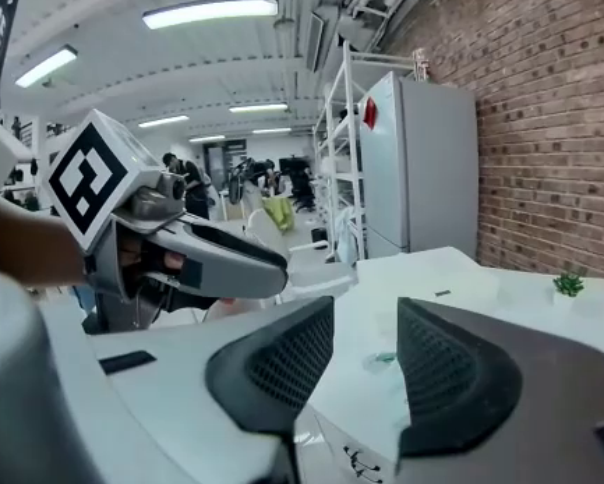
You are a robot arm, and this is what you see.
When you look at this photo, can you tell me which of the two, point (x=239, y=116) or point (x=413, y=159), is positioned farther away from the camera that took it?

point (x=239, y=116)

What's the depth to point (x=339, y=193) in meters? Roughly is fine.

2.3

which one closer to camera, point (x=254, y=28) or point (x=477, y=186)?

point (x=477, y=186)

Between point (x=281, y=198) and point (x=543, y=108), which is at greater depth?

point (x=281, y=198)

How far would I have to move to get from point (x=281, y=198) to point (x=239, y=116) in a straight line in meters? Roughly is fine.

2.2

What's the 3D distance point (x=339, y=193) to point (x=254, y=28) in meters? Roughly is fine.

2.4

